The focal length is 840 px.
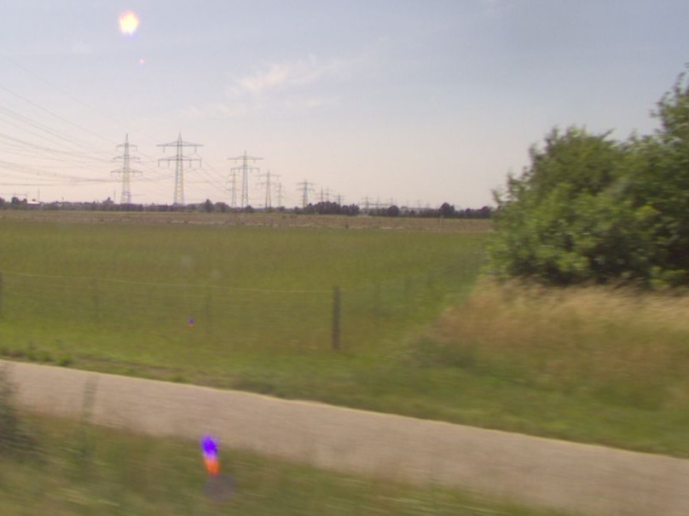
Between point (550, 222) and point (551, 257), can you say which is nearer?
point (551, 257)

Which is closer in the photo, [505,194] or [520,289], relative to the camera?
[520,289]

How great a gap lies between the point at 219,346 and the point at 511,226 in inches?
523

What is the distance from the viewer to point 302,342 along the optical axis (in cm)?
1585

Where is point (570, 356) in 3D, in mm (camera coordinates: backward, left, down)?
(-15033, -3549, 1503)

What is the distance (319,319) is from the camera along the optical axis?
768 inches

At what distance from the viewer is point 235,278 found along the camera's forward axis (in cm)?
2810

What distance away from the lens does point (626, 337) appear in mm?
16647

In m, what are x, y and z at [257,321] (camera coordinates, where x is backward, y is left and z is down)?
(-18.15, 1.89, 1.31)

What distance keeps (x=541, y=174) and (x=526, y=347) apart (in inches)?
397

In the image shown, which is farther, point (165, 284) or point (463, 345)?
point (165, 284)

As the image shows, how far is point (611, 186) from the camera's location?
2599 centimetres

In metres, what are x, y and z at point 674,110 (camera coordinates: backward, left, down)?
(-23.65, -8.20, -3.73)

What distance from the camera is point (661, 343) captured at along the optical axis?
1604 centimetres

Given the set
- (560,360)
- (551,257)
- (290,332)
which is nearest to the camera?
(560,360)

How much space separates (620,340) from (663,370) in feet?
4.11

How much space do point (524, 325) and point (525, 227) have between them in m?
5.55

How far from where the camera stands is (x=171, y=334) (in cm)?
1641

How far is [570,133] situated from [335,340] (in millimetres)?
16480

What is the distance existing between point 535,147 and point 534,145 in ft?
0.31

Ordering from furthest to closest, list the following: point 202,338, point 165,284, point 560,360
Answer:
point 165,284 > point 202,338 > point 560,360

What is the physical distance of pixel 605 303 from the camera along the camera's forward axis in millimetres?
17699

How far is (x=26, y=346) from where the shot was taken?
14.3 m
